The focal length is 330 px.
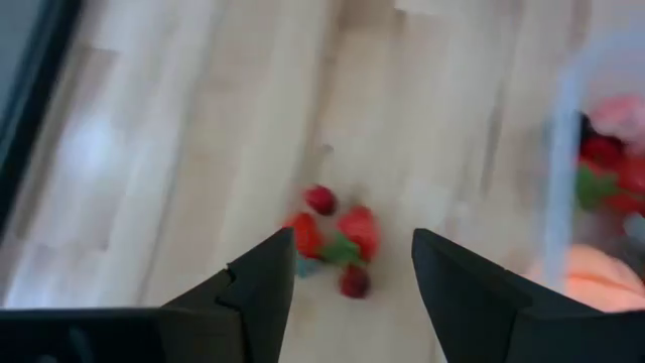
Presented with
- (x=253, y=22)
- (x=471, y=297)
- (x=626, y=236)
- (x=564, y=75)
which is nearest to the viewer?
(x=471, y=297)

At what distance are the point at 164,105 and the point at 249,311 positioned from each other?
0.832 ft

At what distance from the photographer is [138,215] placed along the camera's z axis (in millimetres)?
255

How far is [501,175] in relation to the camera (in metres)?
0.221

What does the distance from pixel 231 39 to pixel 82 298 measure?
0.237 metres

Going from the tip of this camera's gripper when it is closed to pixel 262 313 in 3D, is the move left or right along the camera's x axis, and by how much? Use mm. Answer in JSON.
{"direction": "left", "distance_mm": 23}

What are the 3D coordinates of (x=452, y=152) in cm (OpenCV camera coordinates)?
(8.9, -2.4, 22.8)

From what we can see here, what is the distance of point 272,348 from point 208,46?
0.261 metres

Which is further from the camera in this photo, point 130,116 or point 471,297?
point 130,116

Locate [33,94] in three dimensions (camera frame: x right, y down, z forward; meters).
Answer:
(-0.249, -0.079, 0.276)

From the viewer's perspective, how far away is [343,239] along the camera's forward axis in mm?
202

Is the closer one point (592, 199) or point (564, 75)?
point (592, 199)

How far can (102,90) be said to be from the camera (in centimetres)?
27.9

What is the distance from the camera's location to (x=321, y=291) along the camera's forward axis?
0.226 m

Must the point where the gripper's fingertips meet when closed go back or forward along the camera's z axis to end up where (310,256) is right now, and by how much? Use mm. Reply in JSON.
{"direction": "forward", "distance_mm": 94}

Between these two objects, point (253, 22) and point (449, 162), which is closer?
point (449, 162)

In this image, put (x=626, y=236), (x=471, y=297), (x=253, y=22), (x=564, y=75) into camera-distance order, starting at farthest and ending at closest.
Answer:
(x=253, y=22) > (x=564, y=75) > (x=626, y=236) > (x=471, y=297)

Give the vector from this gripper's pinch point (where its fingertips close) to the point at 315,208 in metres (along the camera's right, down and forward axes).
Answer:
(-0.016, -0.004, 0.112)

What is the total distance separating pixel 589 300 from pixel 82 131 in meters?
0.373

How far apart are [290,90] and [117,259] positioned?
0.618ft

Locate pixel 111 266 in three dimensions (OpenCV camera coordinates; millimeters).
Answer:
(-166, 62, 251)

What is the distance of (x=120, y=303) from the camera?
246mm

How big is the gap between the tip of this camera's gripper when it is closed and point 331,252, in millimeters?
97

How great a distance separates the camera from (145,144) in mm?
264

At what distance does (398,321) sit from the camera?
0.216 meters

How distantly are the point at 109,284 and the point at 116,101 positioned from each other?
15.1 cm

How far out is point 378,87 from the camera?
0.798 ft
